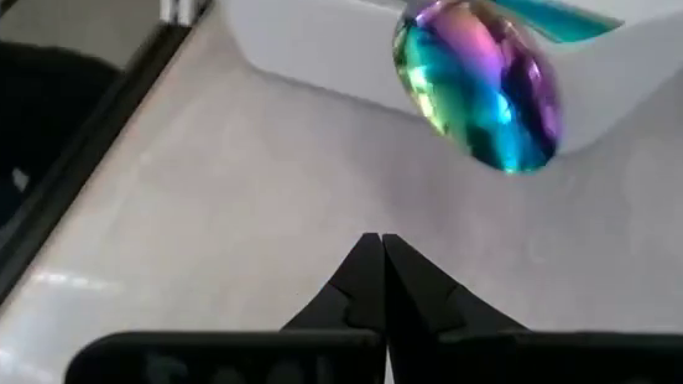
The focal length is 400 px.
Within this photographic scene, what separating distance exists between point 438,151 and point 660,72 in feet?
0.266

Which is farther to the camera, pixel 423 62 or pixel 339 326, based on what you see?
pixel 423 62

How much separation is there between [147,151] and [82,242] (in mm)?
48

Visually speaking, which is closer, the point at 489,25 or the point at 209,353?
the point at 209,353

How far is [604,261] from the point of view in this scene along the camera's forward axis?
0.499ft

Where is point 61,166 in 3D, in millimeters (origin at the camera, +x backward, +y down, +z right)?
(-184, -12, -129)

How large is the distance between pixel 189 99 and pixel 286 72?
0.055m

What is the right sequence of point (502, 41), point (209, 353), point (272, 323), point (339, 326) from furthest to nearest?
point (272, 323)
point (502, 41)
point (339, 326)
point (209, 353)

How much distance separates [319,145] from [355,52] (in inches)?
1.80

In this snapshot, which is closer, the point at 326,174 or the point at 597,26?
the point at 597,26

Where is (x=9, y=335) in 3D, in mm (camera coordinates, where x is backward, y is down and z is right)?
(-150, 53, -124)

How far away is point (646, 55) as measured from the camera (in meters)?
0.119

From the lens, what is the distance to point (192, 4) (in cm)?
22.0

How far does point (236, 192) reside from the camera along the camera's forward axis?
0.174 metres

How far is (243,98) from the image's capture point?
0.199 meters

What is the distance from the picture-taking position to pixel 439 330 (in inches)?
2.39

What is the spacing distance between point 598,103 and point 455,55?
6.6 cm

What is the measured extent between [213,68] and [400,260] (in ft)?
0.547

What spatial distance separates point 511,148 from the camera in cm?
11.0

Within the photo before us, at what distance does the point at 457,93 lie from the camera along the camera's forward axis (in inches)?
4.44

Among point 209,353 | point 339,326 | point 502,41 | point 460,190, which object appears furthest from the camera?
point 460,190

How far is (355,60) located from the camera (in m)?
0.160

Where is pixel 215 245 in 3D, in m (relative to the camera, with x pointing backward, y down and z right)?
(-0.163, 0.022, -0.051)
